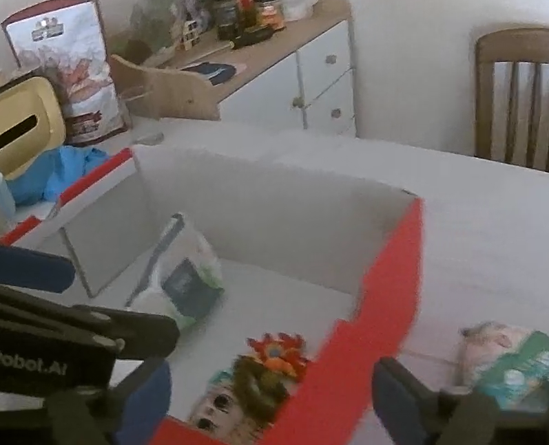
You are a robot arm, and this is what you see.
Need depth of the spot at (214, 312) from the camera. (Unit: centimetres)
about 41.3 centimetres
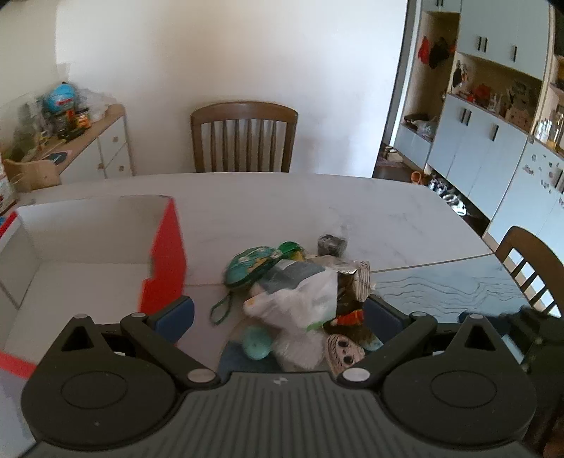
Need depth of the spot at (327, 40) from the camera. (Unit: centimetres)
about 89.4 centimetres
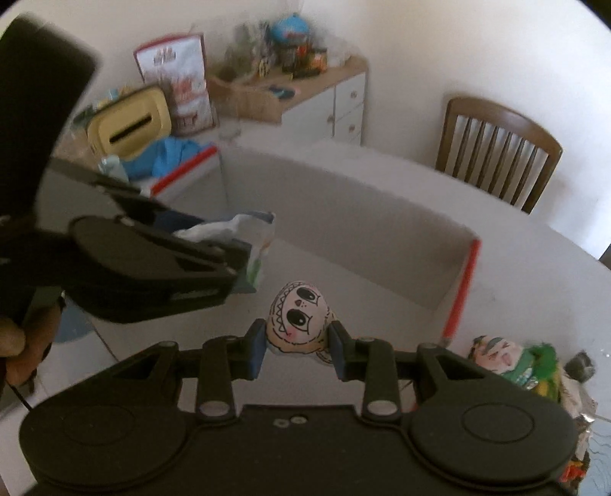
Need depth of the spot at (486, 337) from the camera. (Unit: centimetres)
about 21.2 centimetres
